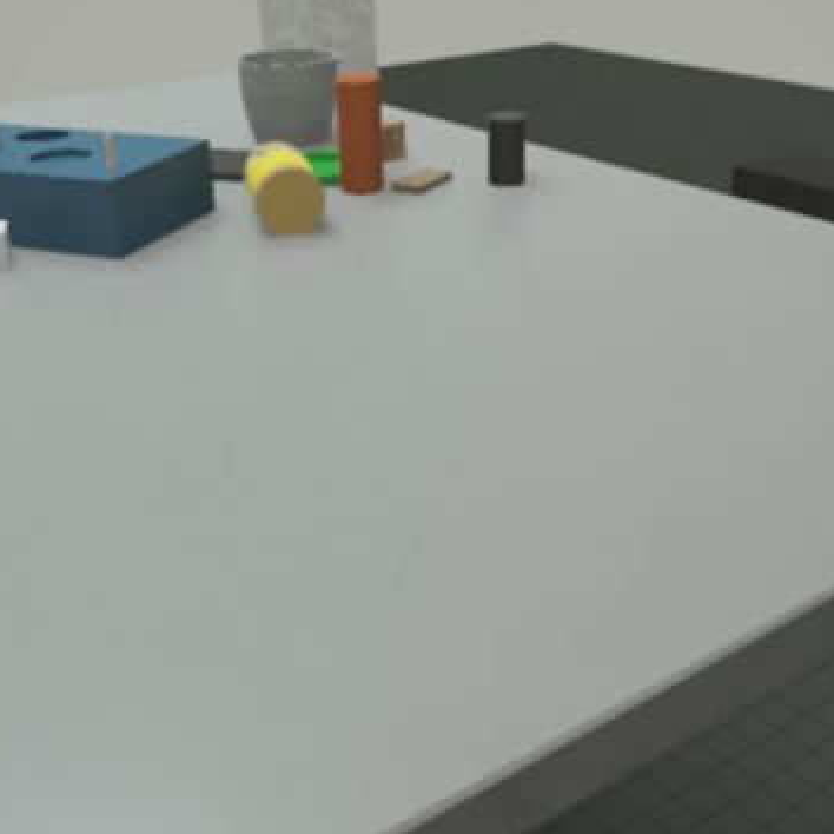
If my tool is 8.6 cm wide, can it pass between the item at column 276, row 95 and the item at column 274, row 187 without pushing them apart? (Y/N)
Y
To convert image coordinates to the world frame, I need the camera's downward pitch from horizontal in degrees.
26
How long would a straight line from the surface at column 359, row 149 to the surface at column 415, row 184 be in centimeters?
5.0
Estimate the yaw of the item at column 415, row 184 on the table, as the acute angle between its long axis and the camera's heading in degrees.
31
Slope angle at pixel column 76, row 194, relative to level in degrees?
90
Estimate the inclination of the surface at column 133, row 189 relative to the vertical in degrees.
0
